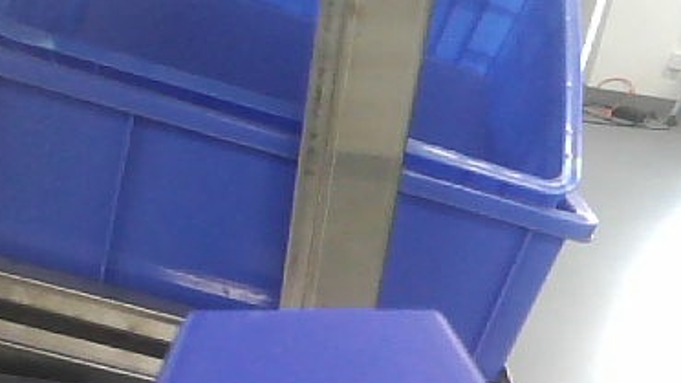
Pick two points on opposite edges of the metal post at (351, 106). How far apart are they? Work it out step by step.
True span ≈ 6.1 cm
Edges: (308, 101), (410, 115)
Span in the image = √((410 - 308)² + (115 - 101)²) = 103 px
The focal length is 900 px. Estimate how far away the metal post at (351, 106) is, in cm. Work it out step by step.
Depth = focal length × true span / span in the image = 900 × 6.1 / 103 = 53.3 cm
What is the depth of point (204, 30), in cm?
87.7
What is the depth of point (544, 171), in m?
0.676
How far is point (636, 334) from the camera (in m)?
2.702
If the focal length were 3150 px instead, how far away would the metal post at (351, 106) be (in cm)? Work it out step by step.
Depth = focal length × true span / span in the image = 3150 × 6.1 / 103 = 186.6 cm
